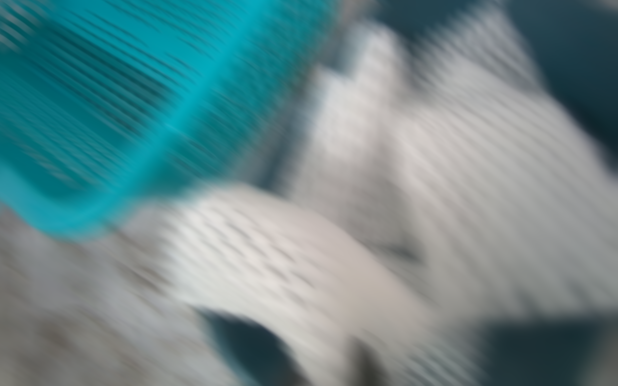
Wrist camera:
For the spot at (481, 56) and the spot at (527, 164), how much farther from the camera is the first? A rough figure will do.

4 cm.

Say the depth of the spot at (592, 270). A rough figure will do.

10 cm.

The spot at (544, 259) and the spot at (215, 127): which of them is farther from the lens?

The spot at (215, 127).

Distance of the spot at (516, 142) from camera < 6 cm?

Nope.

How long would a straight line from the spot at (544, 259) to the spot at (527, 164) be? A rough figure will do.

4 cm.

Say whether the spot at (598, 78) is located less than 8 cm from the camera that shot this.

Nope.

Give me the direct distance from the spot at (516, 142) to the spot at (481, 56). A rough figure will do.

6 cm.

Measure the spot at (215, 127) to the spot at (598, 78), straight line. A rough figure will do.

22 cm.

